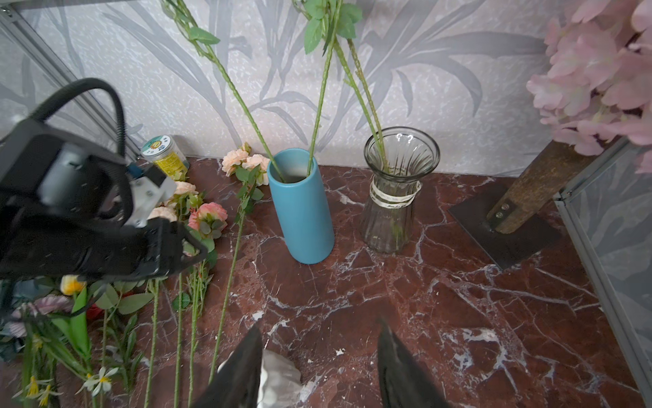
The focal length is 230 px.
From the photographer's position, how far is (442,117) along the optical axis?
48.9 centimetres

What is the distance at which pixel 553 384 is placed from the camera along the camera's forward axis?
0.327 meters

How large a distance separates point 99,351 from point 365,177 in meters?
0.632

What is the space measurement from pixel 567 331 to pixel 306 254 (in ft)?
1.420

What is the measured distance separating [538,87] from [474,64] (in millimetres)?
185

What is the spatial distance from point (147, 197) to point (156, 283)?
0.234m

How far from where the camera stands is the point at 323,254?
0.446m

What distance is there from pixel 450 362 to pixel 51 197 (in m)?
0.509

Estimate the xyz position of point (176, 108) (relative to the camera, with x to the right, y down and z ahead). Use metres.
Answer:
(-0.379, -0.242, 0.612)

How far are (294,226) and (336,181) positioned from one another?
0.253 m

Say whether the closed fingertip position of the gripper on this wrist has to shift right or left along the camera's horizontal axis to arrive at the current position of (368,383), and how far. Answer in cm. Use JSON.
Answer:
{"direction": "right", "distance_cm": 7.6}

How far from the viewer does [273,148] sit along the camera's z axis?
25.68 inches

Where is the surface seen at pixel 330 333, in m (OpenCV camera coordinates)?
(0.021, 0.205, 0.394)

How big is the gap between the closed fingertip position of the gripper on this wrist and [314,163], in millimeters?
247

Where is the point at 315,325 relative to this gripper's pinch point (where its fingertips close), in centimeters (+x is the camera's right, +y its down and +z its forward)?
(-0.6, 14.7, 30.9)

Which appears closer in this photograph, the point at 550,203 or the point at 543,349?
the point at 543,349

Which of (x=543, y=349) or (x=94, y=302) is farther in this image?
(x=94, y=302)

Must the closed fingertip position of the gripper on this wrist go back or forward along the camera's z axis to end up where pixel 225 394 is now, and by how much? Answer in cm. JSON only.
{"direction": "back", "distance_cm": 3.3}

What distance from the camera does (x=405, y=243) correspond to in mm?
441

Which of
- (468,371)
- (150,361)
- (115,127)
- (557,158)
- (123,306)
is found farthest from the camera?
(115,127)

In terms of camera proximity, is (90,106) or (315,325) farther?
(90,106)

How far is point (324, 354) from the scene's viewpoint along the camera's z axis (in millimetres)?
378

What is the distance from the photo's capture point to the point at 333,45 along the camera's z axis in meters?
0.245

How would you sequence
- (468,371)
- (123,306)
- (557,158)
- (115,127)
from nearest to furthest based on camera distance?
(557,158) → (468,371) → (123,306) → (115,127)

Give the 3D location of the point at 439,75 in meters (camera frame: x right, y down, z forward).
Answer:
(0.229, -0.229, 0.431)

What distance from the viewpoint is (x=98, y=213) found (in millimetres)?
221

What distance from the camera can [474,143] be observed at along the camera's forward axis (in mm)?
517
